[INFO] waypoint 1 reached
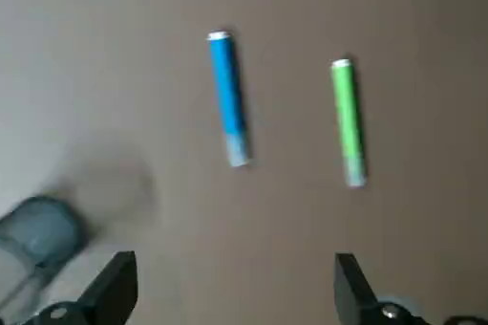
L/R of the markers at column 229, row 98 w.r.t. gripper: left
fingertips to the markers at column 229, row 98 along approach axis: 22.2 centimetres
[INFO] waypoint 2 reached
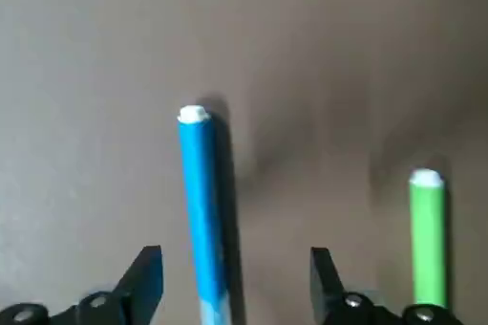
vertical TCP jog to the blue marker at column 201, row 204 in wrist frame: up 1.6 centimetres
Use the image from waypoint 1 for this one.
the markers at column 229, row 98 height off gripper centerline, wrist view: up 6.0 centimetres
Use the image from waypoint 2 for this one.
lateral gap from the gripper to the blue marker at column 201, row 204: left 1.9 centimetres
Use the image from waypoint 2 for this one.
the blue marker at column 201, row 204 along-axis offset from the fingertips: 2.6 centimetres
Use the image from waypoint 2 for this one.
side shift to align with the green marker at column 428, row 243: right 9.7 centimetres
